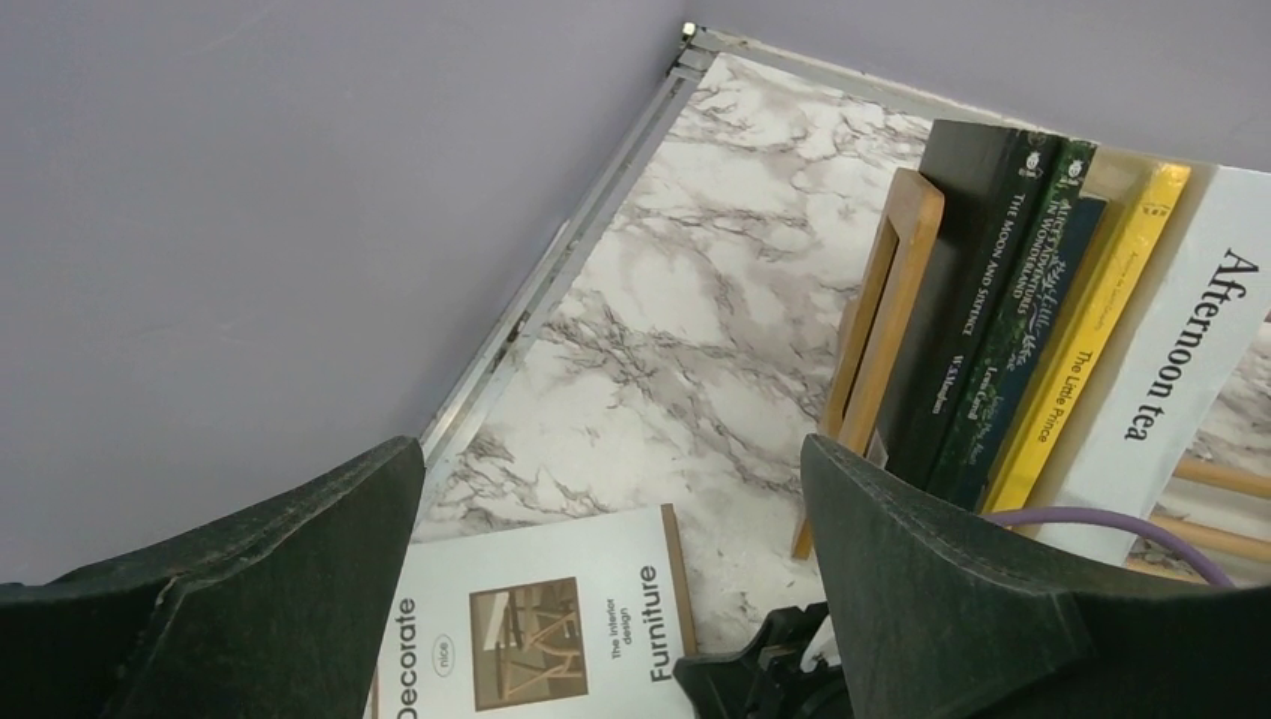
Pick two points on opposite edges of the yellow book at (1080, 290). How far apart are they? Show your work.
Physical size ~ 15.3 cm
Edges: (995, 464), (1146, 158)
Size in the image = sqrt((1146 - 995)**2 + (464 - 158)**2) = 341 px
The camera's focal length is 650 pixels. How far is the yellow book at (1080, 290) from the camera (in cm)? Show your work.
Depth = focal length * physical size / size in the image = 650 * 15.3 / 341 = 29.2 cm
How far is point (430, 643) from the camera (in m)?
0.44
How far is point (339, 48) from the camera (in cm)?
33.4
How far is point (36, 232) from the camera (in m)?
0.25
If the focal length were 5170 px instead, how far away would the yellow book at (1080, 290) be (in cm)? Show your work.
Depth = focal length * physical size / size in the image = 5170 * 15.3 / 341 = 232.0 cm
